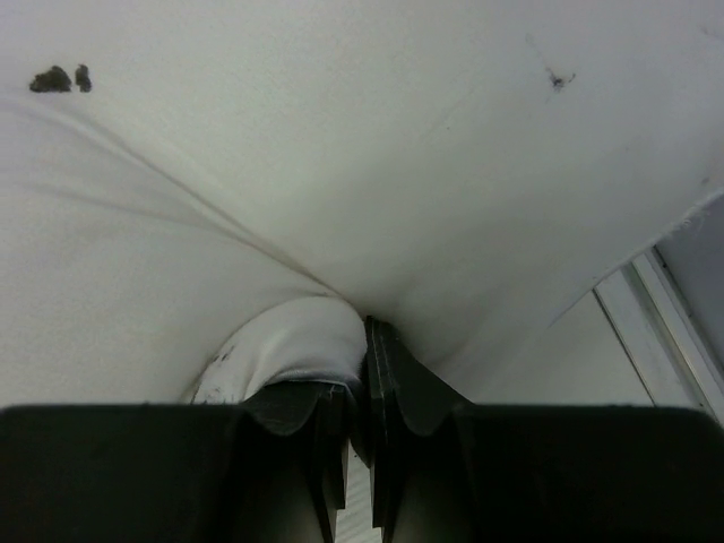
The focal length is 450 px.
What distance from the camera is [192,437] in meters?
0.029

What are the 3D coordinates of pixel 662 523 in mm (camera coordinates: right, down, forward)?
(18, 15, 26)

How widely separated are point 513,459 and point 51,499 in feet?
0.095

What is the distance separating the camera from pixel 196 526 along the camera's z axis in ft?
0.084

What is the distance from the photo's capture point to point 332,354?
0.105 meters

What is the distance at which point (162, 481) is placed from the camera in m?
0.027

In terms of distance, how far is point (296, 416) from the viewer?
69mm

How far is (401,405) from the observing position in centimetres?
7.5

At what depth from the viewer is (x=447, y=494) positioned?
0.118ft

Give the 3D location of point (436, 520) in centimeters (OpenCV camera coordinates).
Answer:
(0.7, 2.4, 4.2)

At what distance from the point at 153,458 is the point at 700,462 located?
36mm

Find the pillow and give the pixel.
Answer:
(341, 170)

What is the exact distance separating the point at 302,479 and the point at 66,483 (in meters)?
0.025

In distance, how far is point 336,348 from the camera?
0.357 ft
